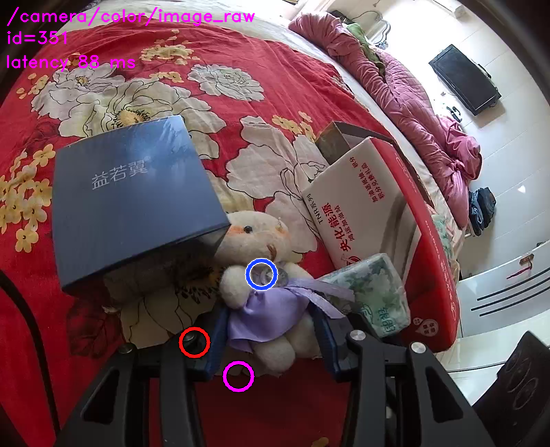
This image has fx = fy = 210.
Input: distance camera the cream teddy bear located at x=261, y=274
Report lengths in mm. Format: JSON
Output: {"result_mm": 110}
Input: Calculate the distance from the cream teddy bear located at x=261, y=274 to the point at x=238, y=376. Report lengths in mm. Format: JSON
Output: {"result_mm": 72}
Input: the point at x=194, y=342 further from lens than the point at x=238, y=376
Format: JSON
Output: {"result": false}
